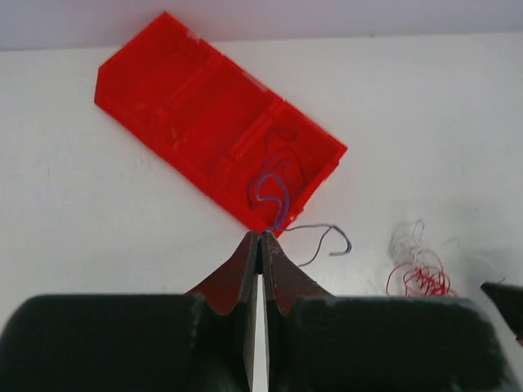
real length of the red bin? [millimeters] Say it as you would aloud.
three hundred fifty-eight millimetres
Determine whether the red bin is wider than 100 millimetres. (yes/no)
yes
